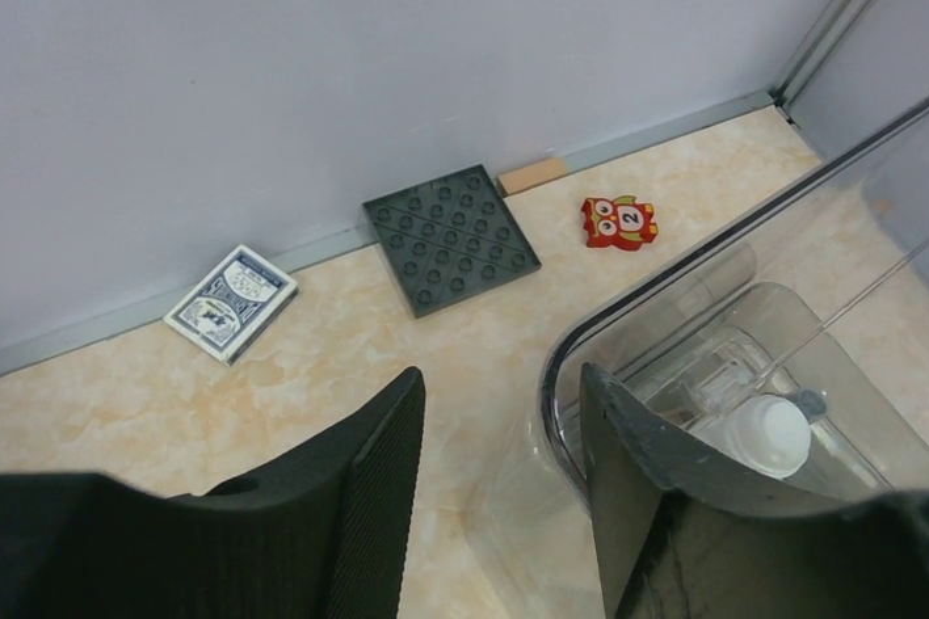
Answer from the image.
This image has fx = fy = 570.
The width across the red owl toy works out to 7.0 centimeters.
By my estimate, the red owl toy is 55.8 centimeters from the camera.
